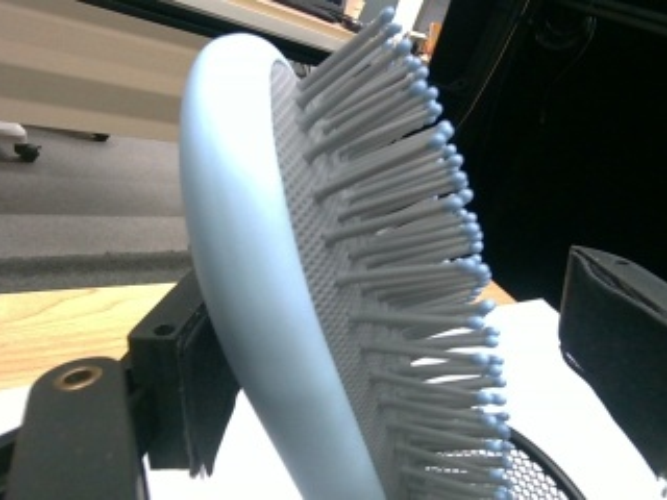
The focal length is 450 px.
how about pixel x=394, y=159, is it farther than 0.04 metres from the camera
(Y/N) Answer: Y
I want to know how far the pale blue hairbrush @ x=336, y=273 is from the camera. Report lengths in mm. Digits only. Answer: 60
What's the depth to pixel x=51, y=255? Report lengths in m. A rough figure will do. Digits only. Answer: 1.22
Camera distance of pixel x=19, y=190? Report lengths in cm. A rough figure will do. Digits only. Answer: 140
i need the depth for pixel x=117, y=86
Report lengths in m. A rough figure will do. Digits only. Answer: 1.13
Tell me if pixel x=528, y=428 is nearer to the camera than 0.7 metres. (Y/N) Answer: Y
